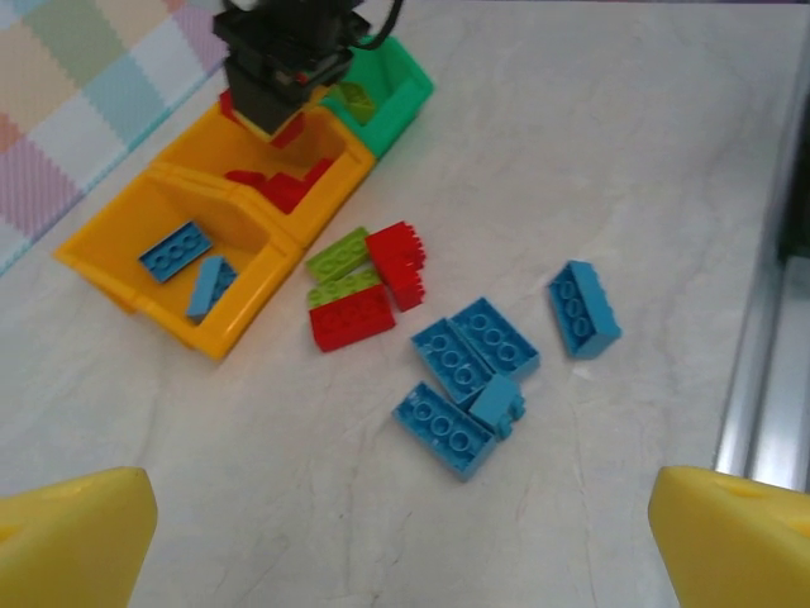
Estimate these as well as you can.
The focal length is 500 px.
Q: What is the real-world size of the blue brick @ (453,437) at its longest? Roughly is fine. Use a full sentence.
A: At full length, the blue brick @ (453,437) measures close to 0.07 m.
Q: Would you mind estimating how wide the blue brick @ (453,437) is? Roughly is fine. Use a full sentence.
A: The real width of the blue brick @ (453,437) is roughly 0.03 m.
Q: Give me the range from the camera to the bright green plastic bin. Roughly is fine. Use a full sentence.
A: The camera sees the bright green plastic bin at a depth of 0.54 m.
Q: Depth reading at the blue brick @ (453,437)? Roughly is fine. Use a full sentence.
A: The depth at the blue brick @ (453,437) is 0.32 m.
